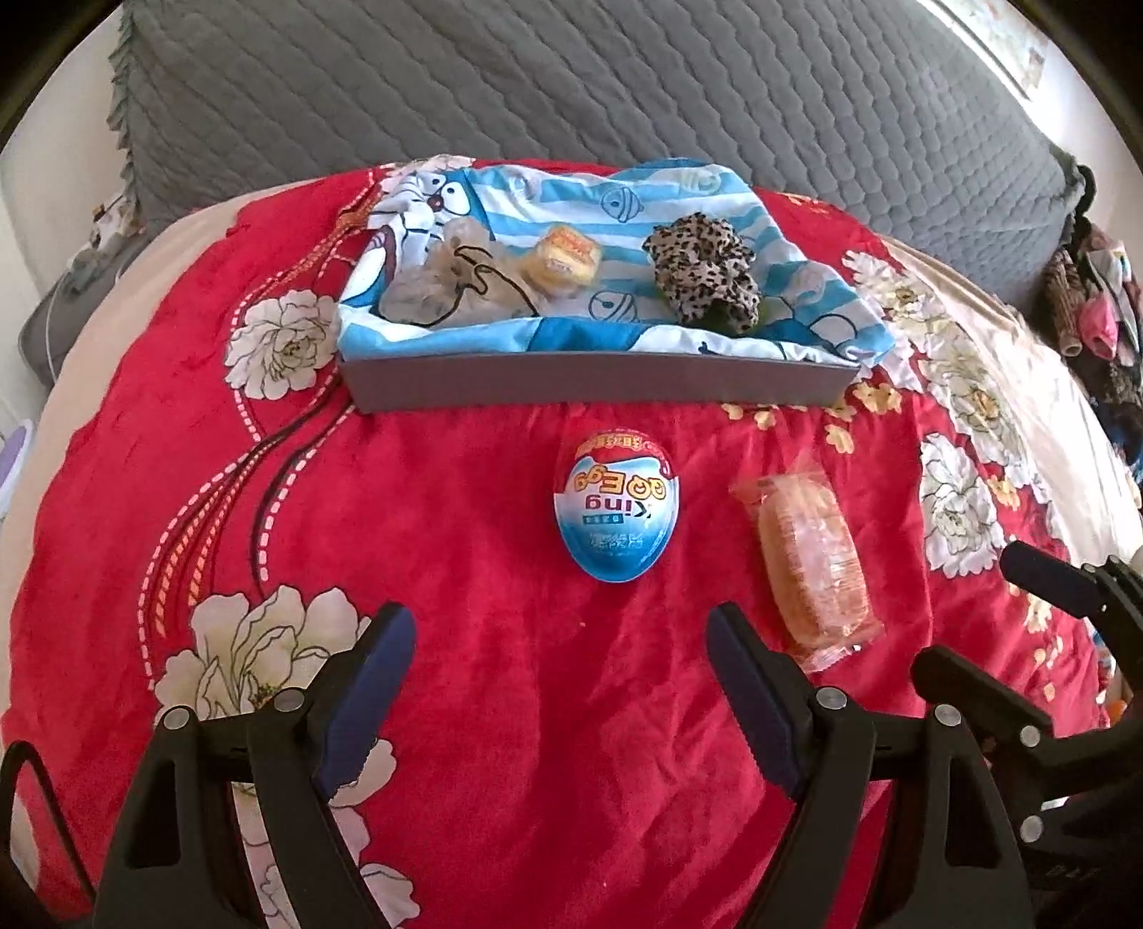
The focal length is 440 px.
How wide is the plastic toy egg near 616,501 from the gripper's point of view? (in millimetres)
50mm
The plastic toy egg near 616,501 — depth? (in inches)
6.5in
